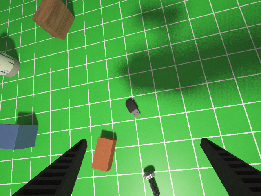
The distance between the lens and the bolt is 22.0 cm.
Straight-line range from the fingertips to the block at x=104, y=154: 16.2 cm.
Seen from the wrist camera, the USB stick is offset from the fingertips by 0.4 cm to the left.
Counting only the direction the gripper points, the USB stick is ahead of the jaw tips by 15.1 cm.
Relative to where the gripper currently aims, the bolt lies 2.4 cm to the right and 14.1 cm down.
